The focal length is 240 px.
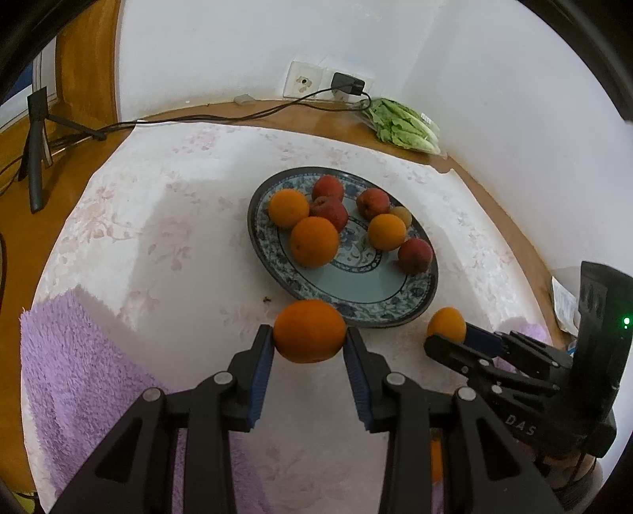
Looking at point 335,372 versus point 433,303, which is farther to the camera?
point 433,303

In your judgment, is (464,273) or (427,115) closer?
(464,273)

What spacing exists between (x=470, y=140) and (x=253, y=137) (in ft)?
1.95

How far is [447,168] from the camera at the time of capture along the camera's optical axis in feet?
1.55

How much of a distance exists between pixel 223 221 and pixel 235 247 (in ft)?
0.10

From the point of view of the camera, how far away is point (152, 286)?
141 mm

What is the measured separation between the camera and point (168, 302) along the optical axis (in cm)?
13.9

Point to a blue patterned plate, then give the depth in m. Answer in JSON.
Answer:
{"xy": [415, 305], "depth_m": 0.177}

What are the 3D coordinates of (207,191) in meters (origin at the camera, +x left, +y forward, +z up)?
(0.091, 0.204, 0.073)

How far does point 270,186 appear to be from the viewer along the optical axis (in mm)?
204

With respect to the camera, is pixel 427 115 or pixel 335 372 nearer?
pixel 335 372

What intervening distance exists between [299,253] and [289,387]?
0.09 metres

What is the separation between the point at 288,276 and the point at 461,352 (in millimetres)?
130

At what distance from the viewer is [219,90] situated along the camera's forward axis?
33.3 centimetres

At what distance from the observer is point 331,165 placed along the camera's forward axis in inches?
11.26

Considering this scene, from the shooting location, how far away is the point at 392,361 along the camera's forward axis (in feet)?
0.53

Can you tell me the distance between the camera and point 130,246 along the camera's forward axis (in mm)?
151

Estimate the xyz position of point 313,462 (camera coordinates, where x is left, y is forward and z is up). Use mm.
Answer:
(-5, 109, -112)
